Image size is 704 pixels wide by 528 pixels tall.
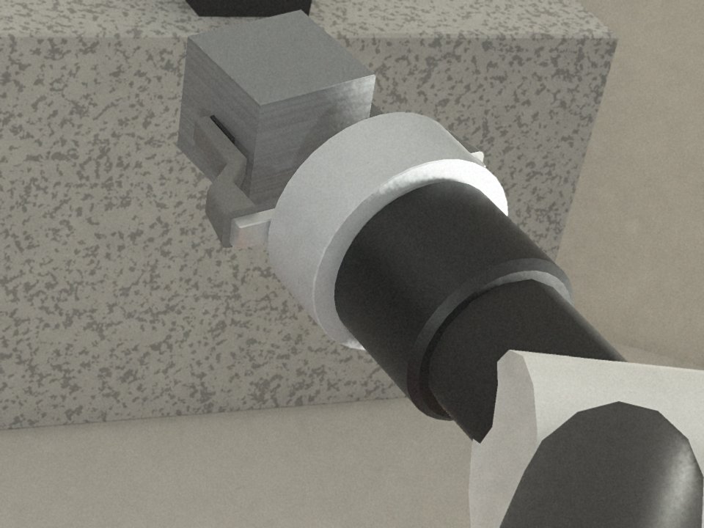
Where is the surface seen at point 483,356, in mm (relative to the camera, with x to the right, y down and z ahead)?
(43, 30, 744)

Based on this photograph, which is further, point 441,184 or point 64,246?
point 64,246

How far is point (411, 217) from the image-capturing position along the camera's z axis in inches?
30.60

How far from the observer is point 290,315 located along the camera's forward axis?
2988 millimetres

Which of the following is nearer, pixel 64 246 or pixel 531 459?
pixel 531 459

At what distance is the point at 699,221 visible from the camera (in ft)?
10.840

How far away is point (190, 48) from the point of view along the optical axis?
864mm

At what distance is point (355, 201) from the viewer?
30.77 inches

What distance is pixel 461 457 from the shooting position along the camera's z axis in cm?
305.4

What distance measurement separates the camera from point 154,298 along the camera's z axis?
9.443 feet

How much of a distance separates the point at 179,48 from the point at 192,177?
0.184 meters

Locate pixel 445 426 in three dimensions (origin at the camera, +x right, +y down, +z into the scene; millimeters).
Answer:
(128, 222, 3114)

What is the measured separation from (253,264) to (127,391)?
232 millimetres

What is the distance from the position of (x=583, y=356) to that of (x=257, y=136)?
0.170m

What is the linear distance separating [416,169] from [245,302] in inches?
85.28

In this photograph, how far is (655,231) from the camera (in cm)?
332.5
